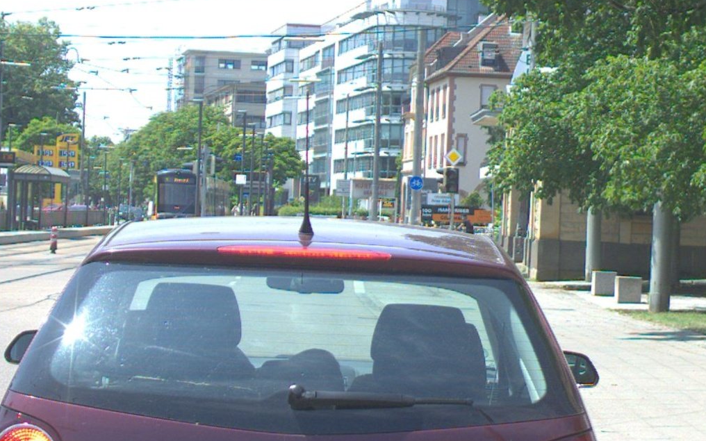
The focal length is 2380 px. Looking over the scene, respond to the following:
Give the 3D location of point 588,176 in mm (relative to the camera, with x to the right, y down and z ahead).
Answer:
(5205, -953, 52566)

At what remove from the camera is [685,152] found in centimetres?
4022

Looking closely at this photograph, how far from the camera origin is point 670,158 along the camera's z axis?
40084 mm

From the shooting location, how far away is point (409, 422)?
5363 mm

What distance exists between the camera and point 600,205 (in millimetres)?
51260

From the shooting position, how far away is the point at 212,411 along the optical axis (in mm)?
5780

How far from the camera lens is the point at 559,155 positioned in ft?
175

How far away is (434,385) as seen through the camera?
5826 mm

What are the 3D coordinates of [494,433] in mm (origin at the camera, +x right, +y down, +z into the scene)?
(320, 481, 5393)

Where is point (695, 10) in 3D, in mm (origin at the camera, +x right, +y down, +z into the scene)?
(4188, -2563, 29163)

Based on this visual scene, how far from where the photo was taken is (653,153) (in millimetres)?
43204

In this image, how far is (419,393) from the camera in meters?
5.78
